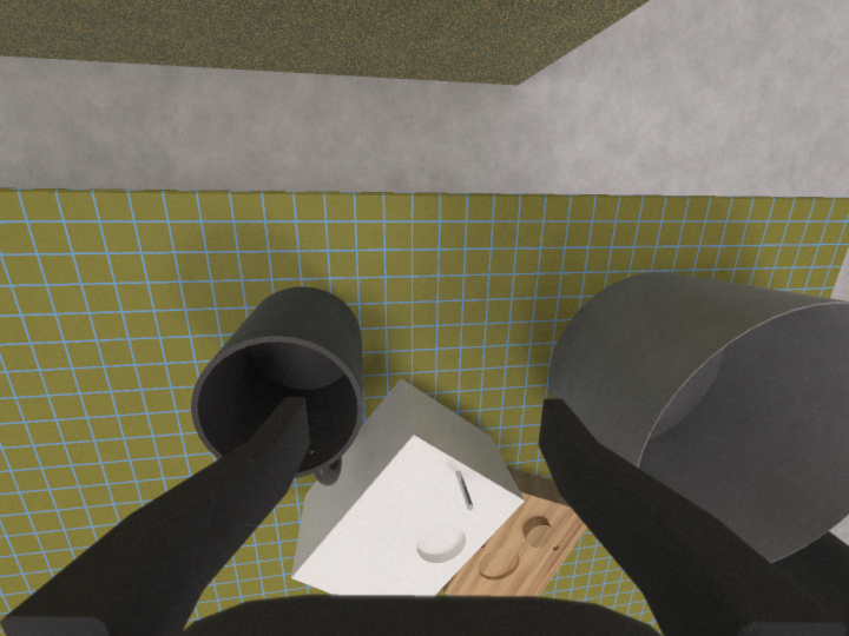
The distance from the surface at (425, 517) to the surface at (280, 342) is 6 in.
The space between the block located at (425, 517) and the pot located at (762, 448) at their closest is 2 in.
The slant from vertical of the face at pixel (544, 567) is 90°.
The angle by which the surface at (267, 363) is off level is 0°.
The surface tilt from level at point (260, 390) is 90°.
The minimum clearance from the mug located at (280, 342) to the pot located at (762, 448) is 6 in.
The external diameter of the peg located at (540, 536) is 1 in.
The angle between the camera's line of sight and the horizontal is 69°.
